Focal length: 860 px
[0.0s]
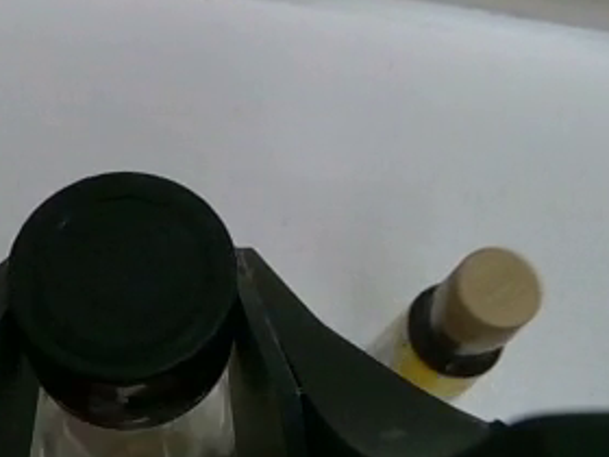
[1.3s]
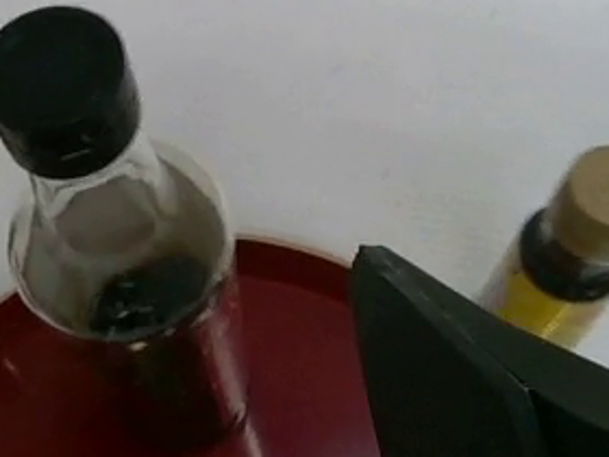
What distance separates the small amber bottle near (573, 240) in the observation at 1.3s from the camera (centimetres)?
approx. 27.7 centimeters

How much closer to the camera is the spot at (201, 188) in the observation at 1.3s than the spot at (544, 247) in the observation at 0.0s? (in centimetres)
23.0 centimeters

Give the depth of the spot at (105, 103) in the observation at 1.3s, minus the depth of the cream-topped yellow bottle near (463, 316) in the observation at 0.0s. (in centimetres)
-13.5 centimeters

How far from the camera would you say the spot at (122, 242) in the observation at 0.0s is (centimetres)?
approx. 11.2 centimeters

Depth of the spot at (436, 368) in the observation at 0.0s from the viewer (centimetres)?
approx. 33.3 centimeters

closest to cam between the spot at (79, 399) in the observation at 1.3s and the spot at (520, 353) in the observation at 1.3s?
the spot at (520, 353) in the observation at 1.3s

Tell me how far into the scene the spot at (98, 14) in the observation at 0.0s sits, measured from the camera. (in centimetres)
approx. 49.5 centimeters

